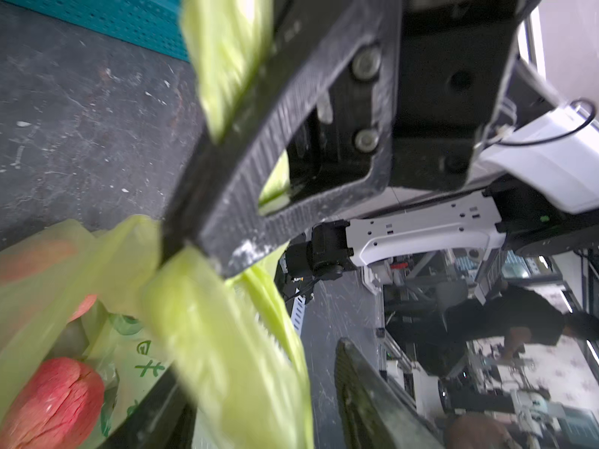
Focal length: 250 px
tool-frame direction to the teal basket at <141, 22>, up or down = up
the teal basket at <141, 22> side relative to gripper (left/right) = left
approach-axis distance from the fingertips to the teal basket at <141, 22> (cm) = 34
